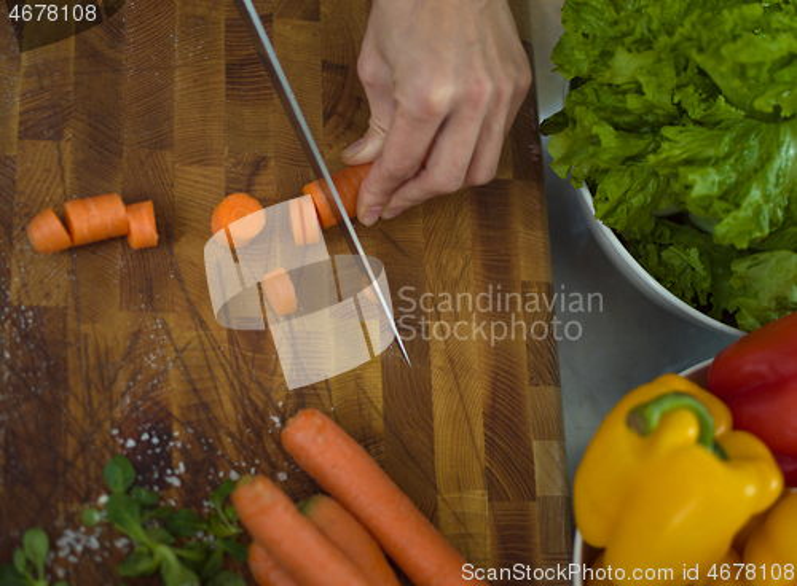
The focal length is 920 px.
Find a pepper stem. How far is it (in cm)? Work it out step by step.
Location: (667, 405)
Opposite edges: (633, 408), (713, 429)
Size in the image = √((713 - 633)² + (429 - 408)²) = 83 px
Actual size ≈ 4.0 cm
Distance from the camera = focal length · actual size / size in the image = 920 · 4.0 / 83 = 44.3 cm
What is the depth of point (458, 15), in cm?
46.1
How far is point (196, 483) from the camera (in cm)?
49.1
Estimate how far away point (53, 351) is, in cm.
49.4
